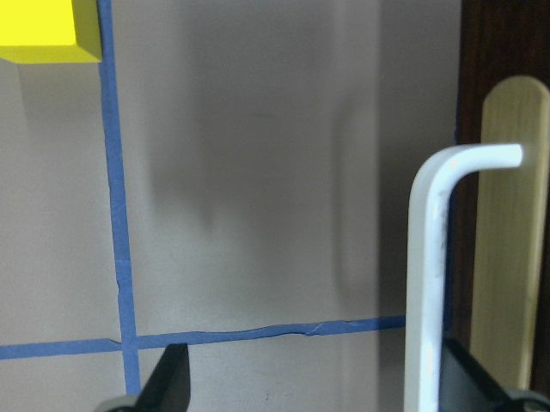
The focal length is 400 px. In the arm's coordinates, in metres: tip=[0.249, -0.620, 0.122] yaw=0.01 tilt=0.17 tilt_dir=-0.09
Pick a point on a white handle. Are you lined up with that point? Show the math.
White handle: pixel (427, 258)
Spot straight below the gripper: (266, 266)
Gap right in the image ≈ 0.038 m
Gap up in the image ≈ 0.041 m
Image right, in the arm's axes = (cos(yaw), sin(yaw)) = (cos(0.01), sin(0.01)) = (1.000, 0.010)
Image up, in the arm's axes = (-sin(yaw), cos(yaw)) = (-0.010, 1.000)
Move = gap right × image right + gap up × image up = 0.038 × (1.000, 0.010) + 0.041 × (-0.010, 1.000) = (0.038, 0.041) m
Target = tip + move = (0.249, -0.620) + (0.038, 0.041) = (0.287, -0.579) m
Length of the move = √(0.038² + 0.041²) = 0.056 m
Lined up (within 0.02 m)? 0.056 ≥ 0.02, so no
